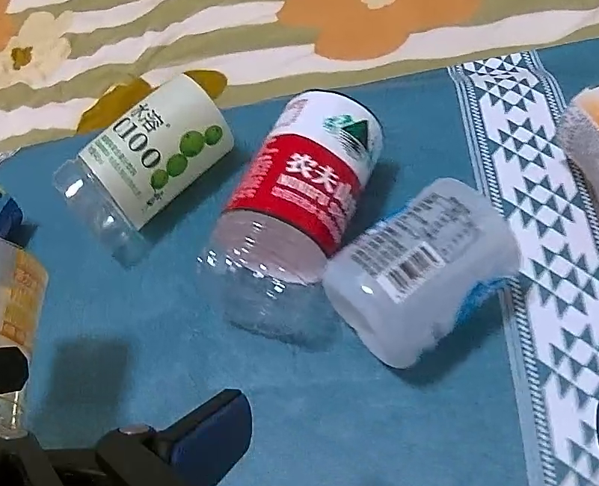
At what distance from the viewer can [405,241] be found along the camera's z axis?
0.232m

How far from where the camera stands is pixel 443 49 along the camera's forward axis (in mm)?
660

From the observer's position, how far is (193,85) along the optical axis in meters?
0.327

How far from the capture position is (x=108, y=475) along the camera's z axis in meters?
0.084

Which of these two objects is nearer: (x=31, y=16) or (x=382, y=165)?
(x=382, y=165)

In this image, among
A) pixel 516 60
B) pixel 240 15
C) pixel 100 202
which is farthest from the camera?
pixel 240 15

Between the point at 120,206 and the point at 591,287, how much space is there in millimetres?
264

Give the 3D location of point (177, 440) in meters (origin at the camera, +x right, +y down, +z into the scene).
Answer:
(-0.025, 0.038, 0.104)

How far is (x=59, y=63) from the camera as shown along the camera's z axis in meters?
0.902

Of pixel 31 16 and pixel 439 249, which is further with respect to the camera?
pixel 31 16

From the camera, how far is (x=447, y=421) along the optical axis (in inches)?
9.51

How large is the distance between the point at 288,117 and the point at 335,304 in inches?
4.12

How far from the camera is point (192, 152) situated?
1.081 ft

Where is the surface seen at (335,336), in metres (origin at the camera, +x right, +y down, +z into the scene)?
(0.018, 0.047, 0.280)

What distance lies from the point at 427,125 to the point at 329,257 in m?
0.132

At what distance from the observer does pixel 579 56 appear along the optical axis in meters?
0.362

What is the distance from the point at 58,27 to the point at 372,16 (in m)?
0.636

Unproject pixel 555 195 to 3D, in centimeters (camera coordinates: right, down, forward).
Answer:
(14.5, -2.9, 29.5)

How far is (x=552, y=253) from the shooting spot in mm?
275

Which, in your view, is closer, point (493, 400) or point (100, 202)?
point (493, 400)

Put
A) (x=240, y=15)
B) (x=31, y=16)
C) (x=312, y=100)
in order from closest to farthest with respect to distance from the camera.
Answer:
(x=312, y=100)
(x=240, y=15)
(x=31, y=16)

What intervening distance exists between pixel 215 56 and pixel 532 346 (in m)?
0.644

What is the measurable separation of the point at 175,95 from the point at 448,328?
0.687ft
